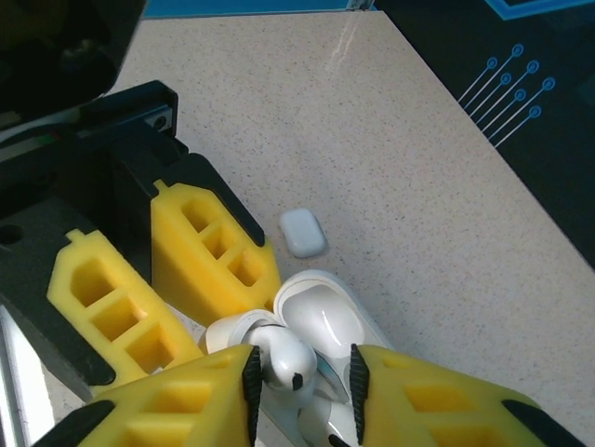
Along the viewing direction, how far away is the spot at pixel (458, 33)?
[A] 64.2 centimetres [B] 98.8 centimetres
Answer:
A
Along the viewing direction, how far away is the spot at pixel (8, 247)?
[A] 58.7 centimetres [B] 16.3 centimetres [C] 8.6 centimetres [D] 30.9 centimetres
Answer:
C
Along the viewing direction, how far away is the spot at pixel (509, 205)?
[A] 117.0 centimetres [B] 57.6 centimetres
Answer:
B
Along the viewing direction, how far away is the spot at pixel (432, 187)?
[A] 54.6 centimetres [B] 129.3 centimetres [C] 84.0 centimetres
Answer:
A
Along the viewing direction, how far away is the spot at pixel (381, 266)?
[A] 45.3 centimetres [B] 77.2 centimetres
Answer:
A
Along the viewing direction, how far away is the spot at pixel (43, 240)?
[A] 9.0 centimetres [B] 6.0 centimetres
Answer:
A
